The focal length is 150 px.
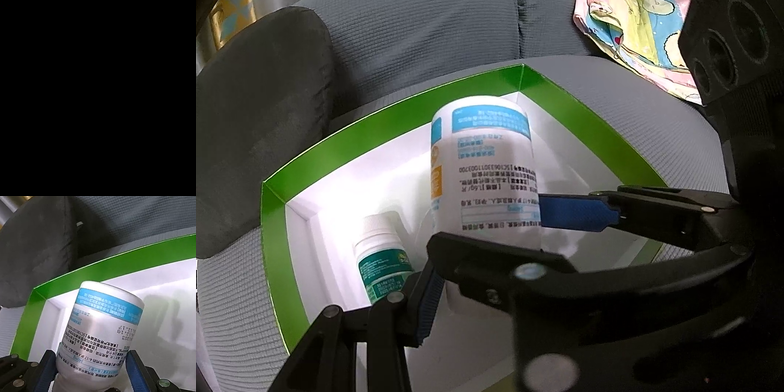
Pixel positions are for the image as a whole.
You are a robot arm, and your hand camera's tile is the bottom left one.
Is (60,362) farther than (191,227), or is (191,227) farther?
(191,227)

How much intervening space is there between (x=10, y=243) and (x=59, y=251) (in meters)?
0.19

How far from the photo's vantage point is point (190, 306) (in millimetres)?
157

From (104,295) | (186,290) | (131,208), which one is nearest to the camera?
(104,295)

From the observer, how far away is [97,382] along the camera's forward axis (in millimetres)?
88

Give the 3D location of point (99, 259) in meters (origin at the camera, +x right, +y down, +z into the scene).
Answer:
(0.005, -0.077, 0.339)

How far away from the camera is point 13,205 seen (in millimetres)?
671

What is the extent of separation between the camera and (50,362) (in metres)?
0.09

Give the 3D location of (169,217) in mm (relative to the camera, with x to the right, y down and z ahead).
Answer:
(161, -177, 293)

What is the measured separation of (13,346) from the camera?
0.18 m

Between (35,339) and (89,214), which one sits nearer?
(35,339)

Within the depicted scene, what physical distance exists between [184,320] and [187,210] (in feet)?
0.87

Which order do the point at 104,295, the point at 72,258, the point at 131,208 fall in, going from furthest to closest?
the point at 131,208 > the point at 72,258 > the point at 104,295

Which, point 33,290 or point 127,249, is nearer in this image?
point 33,290

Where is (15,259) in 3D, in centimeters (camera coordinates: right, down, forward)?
(-18.1, -8.3, 30.5)

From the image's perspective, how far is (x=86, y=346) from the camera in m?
0.09

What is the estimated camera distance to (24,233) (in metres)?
0.29

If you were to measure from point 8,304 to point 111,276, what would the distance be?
12.38 inches

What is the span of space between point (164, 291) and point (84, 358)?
142 mm

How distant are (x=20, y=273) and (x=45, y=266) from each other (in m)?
0.09

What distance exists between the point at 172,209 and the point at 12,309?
1.632 ft

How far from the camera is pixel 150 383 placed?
71mm

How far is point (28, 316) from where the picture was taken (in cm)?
21.7
